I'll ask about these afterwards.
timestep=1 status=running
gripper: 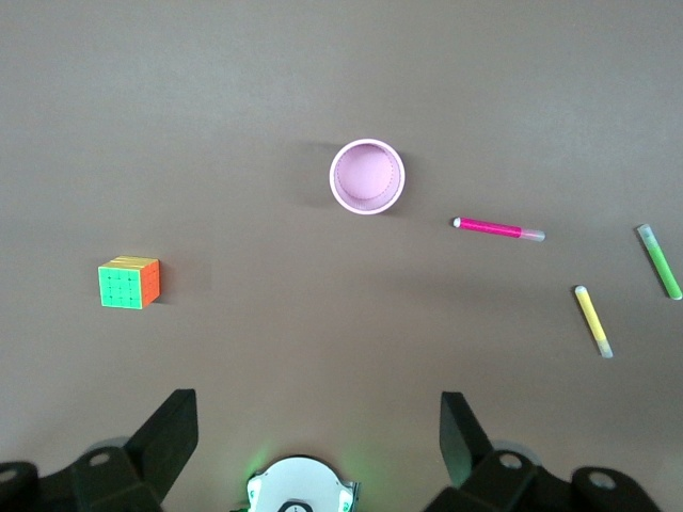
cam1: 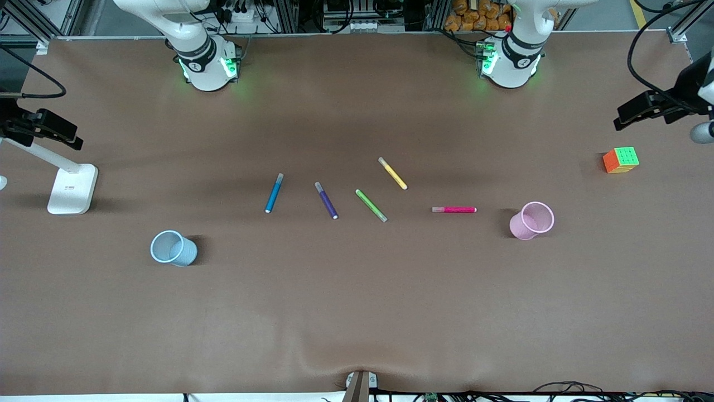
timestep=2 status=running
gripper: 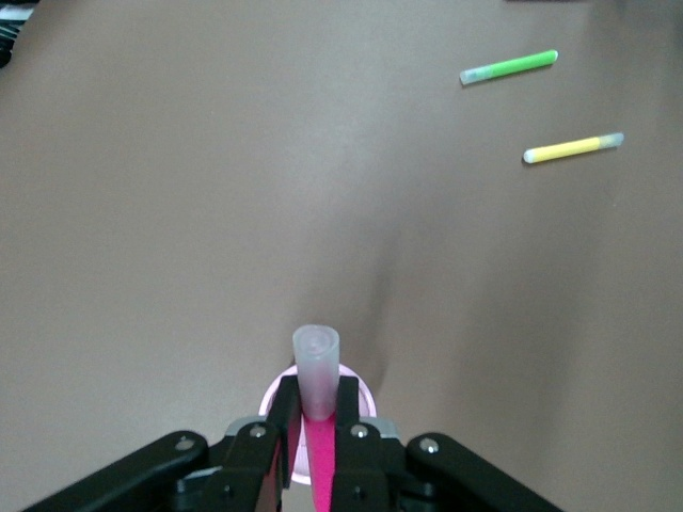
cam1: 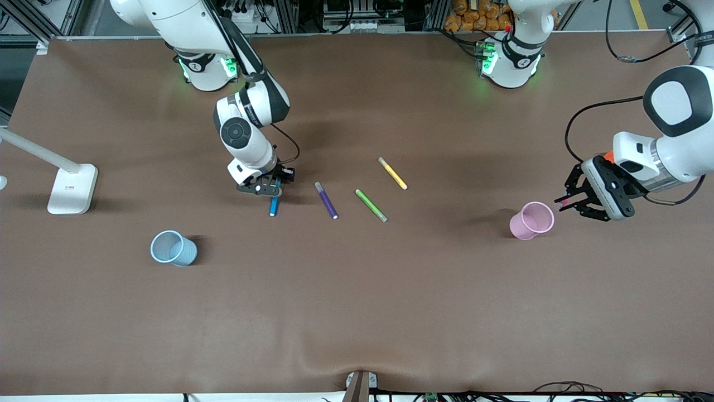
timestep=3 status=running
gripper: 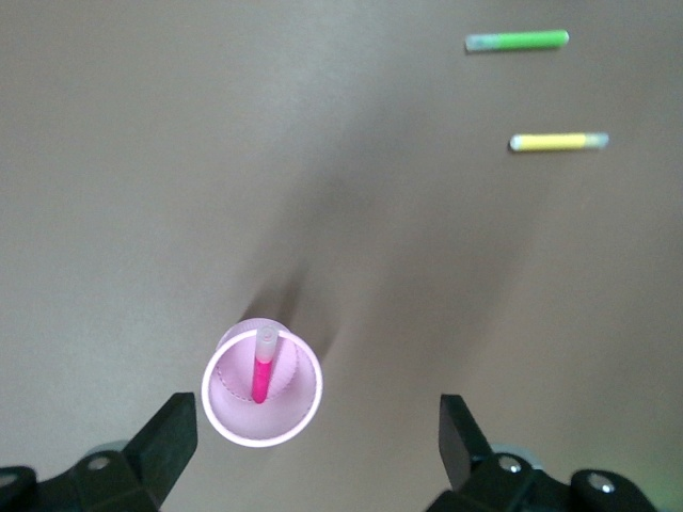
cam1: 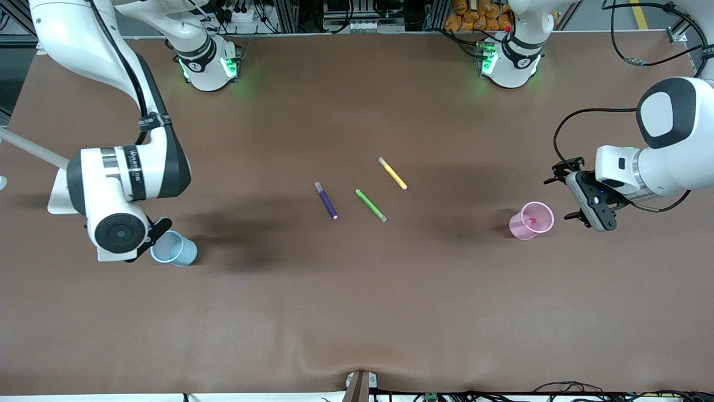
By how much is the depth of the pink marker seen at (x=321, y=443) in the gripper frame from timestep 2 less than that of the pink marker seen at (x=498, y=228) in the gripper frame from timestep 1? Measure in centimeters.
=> 44.2 centimeters
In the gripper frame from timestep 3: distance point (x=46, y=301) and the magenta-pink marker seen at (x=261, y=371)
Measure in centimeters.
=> Approx. 20.6 centimeters
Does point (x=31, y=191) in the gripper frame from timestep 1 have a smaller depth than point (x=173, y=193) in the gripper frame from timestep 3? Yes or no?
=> No
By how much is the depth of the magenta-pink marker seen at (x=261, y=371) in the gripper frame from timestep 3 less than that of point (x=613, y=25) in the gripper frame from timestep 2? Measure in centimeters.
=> 21.2 centimeters
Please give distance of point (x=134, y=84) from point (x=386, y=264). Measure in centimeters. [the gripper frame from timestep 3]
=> Approx. 29.9 centimeters
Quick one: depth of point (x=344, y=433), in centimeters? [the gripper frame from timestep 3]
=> Approx. 42.7 centimeters
